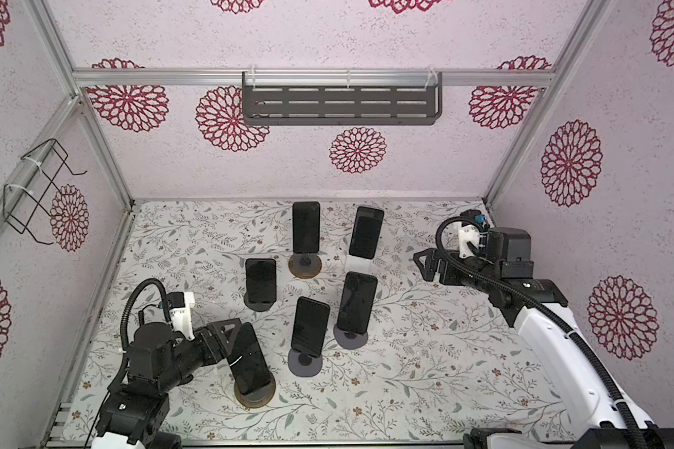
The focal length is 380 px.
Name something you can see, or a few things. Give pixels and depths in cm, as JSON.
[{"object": "grey round right stand", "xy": [348, 339], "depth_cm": 93.7}, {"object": "back wooden base stand", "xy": [303, 265], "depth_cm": 107.4}, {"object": "back left black phone", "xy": [305, 214], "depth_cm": 96.4}, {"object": "dark left phone stand", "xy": [255, 301], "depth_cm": 96.1}]
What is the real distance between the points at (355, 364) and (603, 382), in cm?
51.8
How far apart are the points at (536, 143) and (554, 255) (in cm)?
31.7
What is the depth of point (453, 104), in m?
1.032
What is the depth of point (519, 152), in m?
1.111
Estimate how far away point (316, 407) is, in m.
0.839
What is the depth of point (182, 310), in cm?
70.3
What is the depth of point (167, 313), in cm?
67.9
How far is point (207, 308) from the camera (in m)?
0.999
